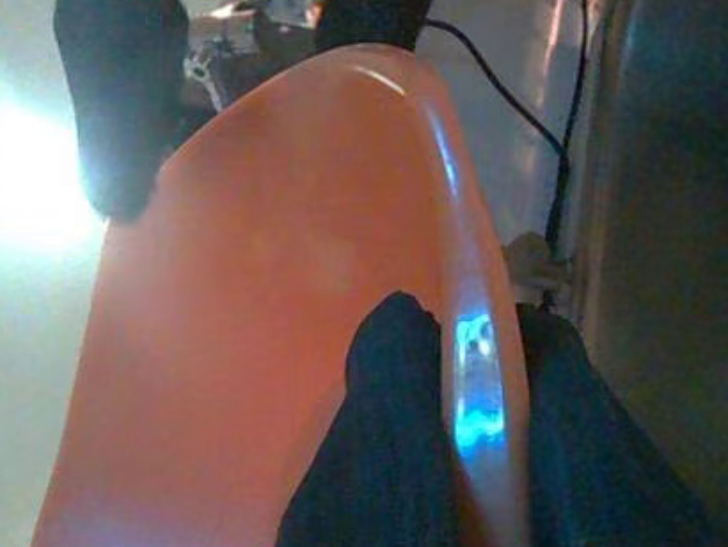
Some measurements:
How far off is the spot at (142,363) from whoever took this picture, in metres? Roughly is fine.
0.22
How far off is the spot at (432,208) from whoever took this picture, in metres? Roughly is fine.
0.09
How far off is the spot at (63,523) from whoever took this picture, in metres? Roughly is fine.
0.22
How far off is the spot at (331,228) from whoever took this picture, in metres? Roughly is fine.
0.15
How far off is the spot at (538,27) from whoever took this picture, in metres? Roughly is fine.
0.68
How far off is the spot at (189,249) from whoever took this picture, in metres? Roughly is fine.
0.20
